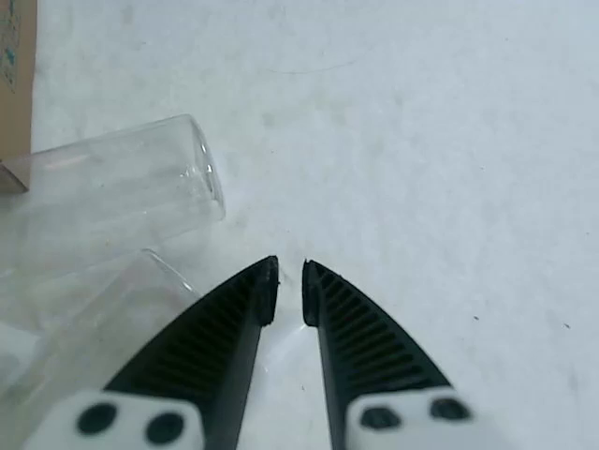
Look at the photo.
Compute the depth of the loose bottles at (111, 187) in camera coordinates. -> Roughly 18.4 cm from the viewpoint.
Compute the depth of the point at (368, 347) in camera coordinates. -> Roughly 9.8 cm from the viewpoint.
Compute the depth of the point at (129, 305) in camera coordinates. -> Roughly 16.7 cm from the viewpoint.
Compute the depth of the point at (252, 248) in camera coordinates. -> Roughly 18.5 cm from the viewpoint.
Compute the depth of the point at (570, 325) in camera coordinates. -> Roughly 20.0 cm from the viewpoint.
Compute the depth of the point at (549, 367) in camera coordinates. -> Roughly 19.1 cm from the viewpoint.
